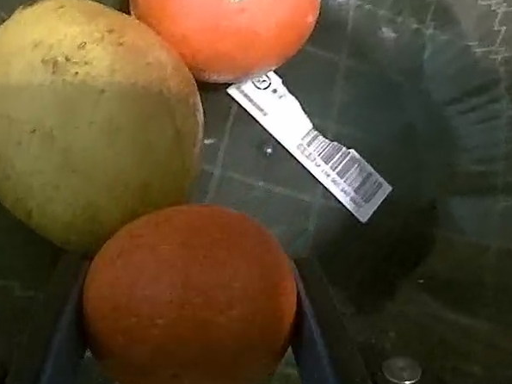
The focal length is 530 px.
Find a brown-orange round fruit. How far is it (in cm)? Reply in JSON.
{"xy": [188, 303], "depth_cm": 9.0}
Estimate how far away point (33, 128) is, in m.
0.128
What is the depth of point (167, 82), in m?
0.144
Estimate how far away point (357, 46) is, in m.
0.220
